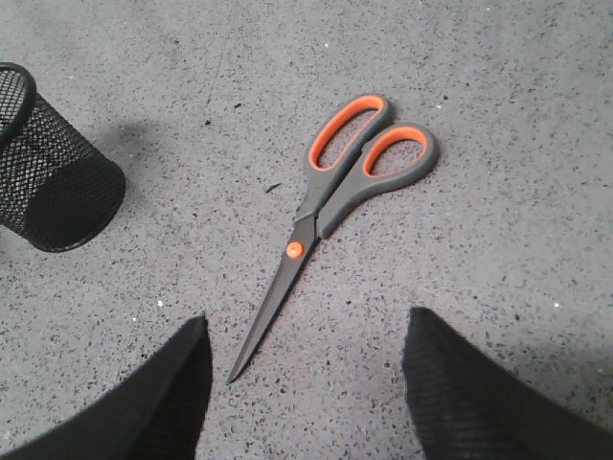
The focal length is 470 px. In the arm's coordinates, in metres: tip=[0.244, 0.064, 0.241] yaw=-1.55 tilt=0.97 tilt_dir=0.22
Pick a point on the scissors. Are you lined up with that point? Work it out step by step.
Scissors: at (330, 192)
Spot straight below the gripper: (394, 432)
Gap right in the image ≈ -0.019 m
Gap up in the image ≈ 0.135 m
Image right, in the arm's axes = (cos(yaw), sin(yaw)) = (cos(-1.55), sin(-1.55)) = (0.021, -1.000)
Image up, in the arm's axes = (-sin(yaw), cos(yaw)) = (1.000, 0.021)
Move = gap right * image right + gap up * image up = -0.019 * (0.021, -1.000) + 0.135 * (1.000, 0.021) = (0.135, 0.022) m
Goal = tip + move = (0.244, 0.064) + (0.135, 0.022) = (0.379, 0.086) m
Length of the move = sqrt(0.135^2 + 0.022^2) = 0.137 m
Lined up (within 0.02 m)? 0.137 >= 0.02, so no
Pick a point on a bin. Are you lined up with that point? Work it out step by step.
Bin: at (53, 183)
Spot straight below the gripper: (394, 432)
Gap right in the image ≈ -0.190 m
Gap up in the image ≈ 0.153 m
Image right, in the arm's axes = (cos(yaw), sin(yaw)) = (cos(-1.55), sin(-1.55)) = (0.021, -1.000)
Image up, in the arm's axes = (-sin(yaw), cos(yaw)) = (1.000, 0.021)
Move = gap right * image right + gap up * image up = -0.190 * (0.021, -1.000) + 0.153 * (1.000, 0.021) = (0.149, 0.193) m
Goal = tip + move = (0.244, 0.064) + (0.149, 0.193) = (0.393, 0.257) m
Length of the move = sqrt(0.149^2 + 0.193^2) = 0.244 m
Lined up (within 0.02 m)? 0.244 >= 0.02, so no
